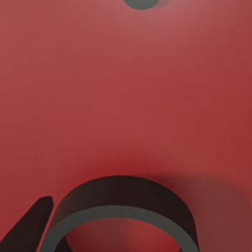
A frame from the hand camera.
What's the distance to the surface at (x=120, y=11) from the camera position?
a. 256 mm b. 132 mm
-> b
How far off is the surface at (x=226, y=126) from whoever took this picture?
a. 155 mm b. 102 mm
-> a
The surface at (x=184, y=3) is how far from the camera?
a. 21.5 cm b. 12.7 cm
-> b
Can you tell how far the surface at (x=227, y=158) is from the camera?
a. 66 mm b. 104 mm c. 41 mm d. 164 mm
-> d
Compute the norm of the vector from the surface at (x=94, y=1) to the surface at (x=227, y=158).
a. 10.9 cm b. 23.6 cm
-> a
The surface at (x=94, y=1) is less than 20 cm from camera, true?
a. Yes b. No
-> a
